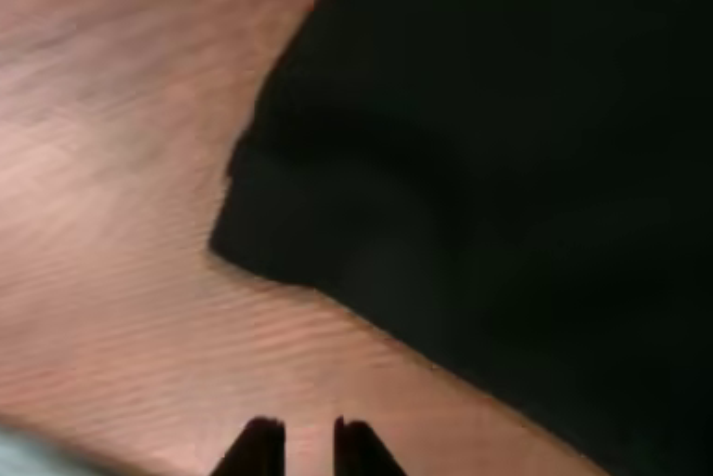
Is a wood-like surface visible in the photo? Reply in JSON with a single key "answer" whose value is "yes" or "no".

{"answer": "yes"}

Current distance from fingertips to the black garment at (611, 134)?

I estimate 81 millimetres.

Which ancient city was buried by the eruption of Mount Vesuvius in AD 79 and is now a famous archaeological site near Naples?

Pompeii

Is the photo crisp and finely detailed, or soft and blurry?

Soft and blurry

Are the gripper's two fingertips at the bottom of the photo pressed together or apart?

They are apart, with a gap between them.

